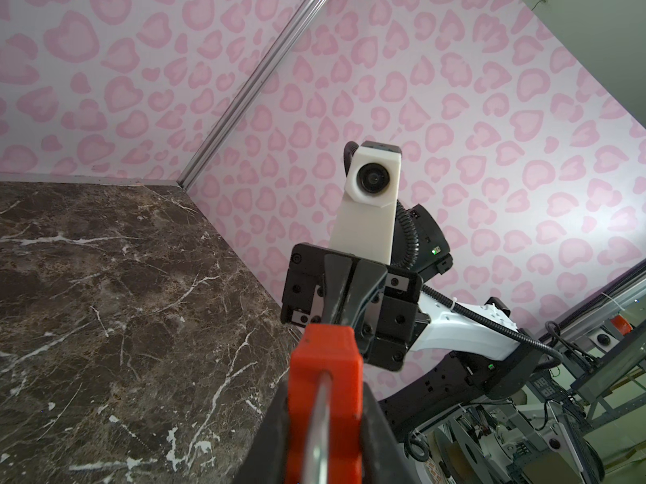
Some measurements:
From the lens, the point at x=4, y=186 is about 44.0 cm away.
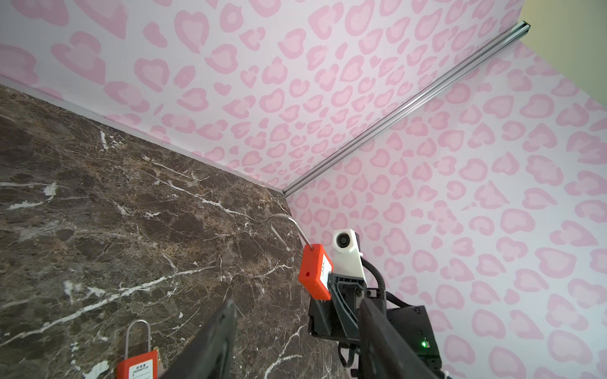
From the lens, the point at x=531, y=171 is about 60.4 cm away.
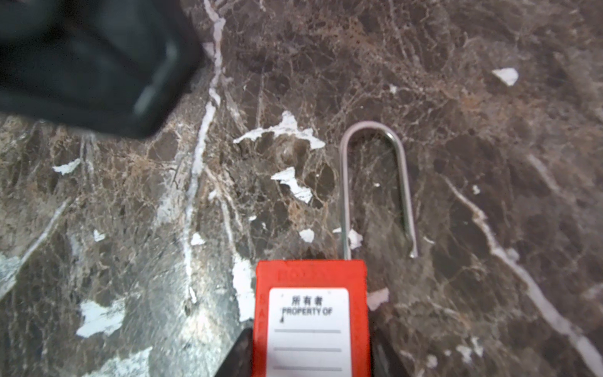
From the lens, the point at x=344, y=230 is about 11.1 cm away.
